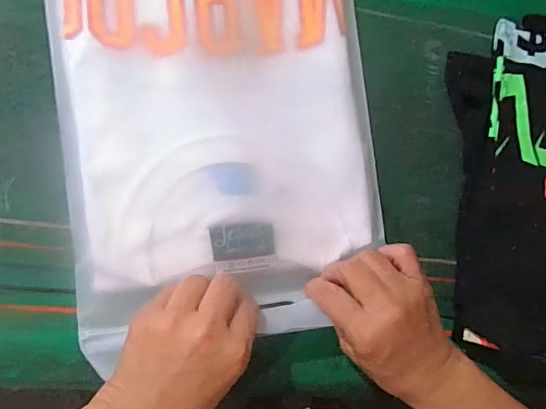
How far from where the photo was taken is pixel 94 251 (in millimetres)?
345

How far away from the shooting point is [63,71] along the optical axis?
1.208ft

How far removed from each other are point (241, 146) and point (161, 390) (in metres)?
0.19

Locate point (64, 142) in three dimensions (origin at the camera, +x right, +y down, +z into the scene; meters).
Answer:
(-0.154, -0.044, 0.359)

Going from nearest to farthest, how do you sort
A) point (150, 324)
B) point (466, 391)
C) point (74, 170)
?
1. point (150, 324)
2. point (466, 391)
3. point (74, 170)

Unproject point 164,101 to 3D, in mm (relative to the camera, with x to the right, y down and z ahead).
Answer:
(-81, -76, 368)

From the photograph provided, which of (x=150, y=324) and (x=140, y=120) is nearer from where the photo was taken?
(x=150, y=324)

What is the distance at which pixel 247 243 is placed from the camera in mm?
357

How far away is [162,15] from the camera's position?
381 mm

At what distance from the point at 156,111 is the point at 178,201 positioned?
70 mm

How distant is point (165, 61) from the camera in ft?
1.23

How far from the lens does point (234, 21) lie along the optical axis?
1.284 feet

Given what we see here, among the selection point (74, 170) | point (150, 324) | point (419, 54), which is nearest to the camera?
point (150, 324)

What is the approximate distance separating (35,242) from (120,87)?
0.13 m

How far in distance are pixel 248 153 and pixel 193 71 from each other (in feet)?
0.25

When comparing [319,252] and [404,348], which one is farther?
[319,252]

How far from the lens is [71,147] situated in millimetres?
356

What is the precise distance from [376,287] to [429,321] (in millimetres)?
51

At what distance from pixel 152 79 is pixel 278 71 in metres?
0.10

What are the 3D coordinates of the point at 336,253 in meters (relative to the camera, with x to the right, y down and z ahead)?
(0.051, 0.041, 0.369)

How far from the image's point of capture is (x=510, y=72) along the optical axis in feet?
1.30

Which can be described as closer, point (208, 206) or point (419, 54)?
point (208, 206)

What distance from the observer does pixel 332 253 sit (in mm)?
368
